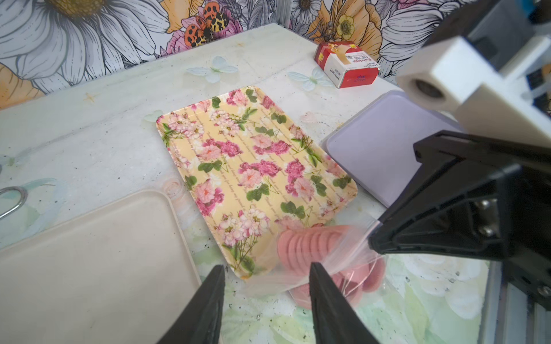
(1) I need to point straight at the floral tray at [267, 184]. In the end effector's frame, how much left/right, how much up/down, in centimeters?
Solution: Move 0.4 centimeters to the left and 6.8 centimeters down.
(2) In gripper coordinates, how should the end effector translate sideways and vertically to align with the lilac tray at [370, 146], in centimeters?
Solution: Aligning the claw with the lilac tray at [370, 146] in the gripper's frame takes 19.1 centimeters to the right and 4.6 centimeters down.
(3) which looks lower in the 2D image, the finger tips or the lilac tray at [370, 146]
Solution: The finger tips are lower in the 2D image.
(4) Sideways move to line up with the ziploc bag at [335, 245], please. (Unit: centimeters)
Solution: About 5.4 centimeters to the right, I think.
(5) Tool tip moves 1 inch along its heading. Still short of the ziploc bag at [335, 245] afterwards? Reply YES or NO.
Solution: YES
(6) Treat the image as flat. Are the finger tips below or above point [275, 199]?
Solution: In the image, the finger tips are below point [275, 199].
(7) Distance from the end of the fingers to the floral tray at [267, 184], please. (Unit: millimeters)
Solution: Something like 202 millimeters.
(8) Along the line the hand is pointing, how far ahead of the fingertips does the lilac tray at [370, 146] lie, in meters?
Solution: Roughly 0.281 meters.
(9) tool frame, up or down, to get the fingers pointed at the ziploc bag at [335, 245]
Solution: To aim directly at the ziploc bag at [335, 245], the end effector must shift, in its own frame, down.
